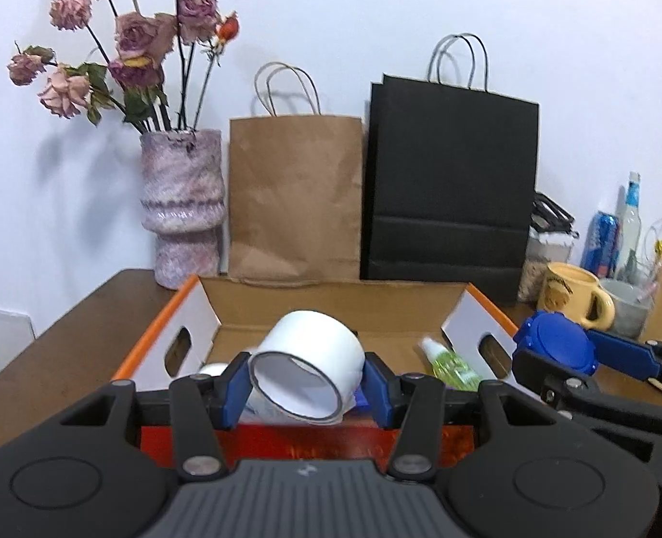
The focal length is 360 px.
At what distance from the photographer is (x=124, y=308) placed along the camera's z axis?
455 mm

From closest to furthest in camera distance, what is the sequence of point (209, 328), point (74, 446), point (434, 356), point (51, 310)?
point (74, 446)
point (434, 356)
point (209, 328)
point (51, 310)

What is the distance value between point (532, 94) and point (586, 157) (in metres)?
0.184

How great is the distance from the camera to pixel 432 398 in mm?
91

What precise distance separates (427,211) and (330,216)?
5.68 inches

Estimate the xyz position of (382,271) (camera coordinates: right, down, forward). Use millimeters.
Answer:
(74, 4, 521)

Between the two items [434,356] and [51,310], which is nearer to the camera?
[434,356]

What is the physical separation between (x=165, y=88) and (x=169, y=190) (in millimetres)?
220

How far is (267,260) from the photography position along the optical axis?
1.829ft

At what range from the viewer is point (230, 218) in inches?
22.23

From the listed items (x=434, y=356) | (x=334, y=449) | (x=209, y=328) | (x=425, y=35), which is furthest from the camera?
(x=425, y=35)

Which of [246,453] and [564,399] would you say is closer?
[564,399]

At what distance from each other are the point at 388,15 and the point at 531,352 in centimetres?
57.9

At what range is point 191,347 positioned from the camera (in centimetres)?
33.2

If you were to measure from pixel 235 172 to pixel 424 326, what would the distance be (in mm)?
366

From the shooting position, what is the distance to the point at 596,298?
443 millimetres

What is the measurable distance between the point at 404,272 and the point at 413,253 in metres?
0.032

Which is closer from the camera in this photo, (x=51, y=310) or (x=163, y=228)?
(x=163, y=228)

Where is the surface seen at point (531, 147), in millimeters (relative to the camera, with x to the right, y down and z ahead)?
(308, -184, 465)

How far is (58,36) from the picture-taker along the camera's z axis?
454mm

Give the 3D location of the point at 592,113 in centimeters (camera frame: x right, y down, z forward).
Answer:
(55.2, -32.2, 55.0)

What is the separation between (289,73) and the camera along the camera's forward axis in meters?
0.529

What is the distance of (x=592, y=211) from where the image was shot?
623mm
